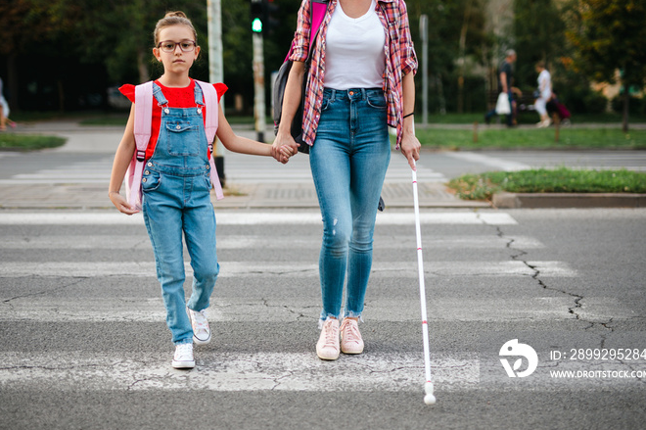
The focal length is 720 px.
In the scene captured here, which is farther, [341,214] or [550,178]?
[550,178]

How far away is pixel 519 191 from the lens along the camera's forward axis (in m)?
9.13

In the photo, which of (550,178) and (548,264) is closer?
(548,264)

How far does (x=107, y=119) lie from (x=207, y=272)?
2994cm

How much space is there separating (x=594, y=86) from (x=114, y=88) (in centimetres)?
2774

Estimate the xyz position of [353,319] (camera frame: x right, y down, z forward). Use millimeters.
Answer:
(176, 597, 4116)

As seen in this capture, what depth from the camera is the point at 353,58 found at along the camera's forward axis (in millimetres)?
3770

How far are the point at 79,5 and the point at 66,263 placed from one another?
2479cm

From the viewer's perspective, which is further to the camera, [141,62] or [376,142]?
[141,62]

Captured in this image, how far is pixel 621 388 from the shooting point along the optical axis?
348 cm

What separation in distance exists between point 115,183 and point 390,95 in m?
1.52

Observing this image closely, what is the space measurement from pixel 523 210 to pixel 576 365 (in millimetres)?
5183

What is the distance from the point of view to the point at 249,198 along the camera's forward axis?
950cm

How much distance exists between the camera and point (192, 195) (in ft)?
12.4

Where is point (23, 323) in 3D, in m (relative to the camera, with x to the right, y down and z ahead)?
(-1.89, 0.69, 4.56)

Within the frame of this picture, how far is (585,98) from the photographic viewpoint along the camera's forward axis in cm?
2954

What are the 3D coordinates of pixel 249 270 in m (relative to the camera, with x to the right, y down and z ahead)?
(-0.61, 0.46, 6.01)

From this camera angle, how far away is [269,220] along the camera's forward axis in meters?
8.24

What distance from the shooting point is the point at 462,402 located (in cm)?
334

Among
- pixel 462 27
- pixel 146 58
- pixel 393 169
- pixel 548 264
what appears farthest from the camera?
pixel 462 27

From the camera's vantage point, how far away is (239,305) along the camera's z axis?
16.5 ft

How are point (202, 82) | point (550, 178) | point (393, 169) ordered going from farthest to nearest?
point (393, 169), point (550, 178), point (202, 82)

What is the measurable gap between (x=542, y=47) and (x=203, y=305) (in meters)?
31.5
